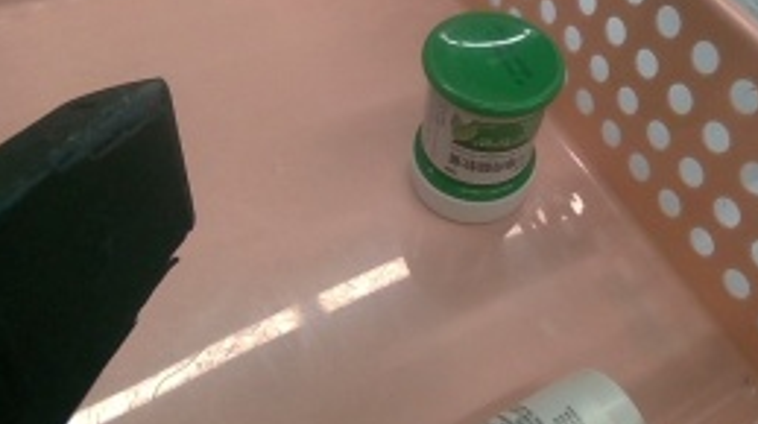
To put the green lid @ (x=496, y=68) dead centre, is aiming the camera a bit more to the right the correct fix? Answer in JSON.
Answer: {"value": "yes"}
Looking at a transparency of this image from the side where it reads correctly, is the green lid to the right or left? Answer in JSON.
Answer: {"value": "right"}
